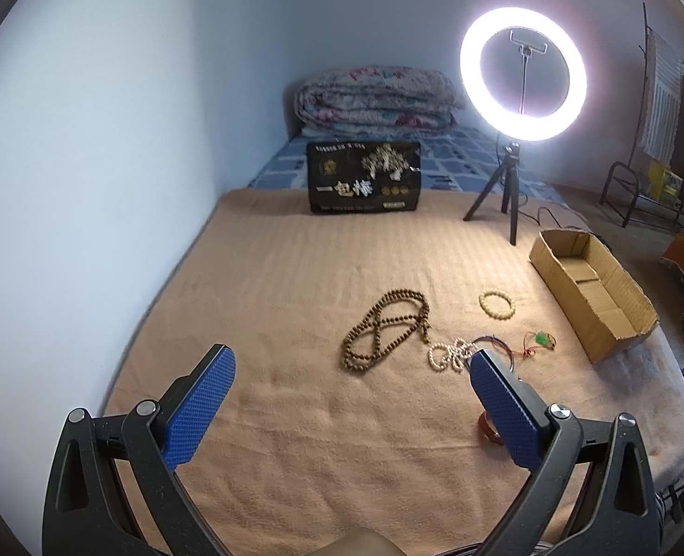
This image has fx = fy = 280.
Quick one: depth of the surface at (518,235), in millimetres?
=> The depth is 526 mm.
I need to know which of the surface at (585,287) and the surface at (445,402) is farther from the camera.
=> It would be the surface at (585,287).
Which sits in front relative to the camera, the surface at (582,180) or the surface at (195,255)?
=> Closer: the surface at (195,255)
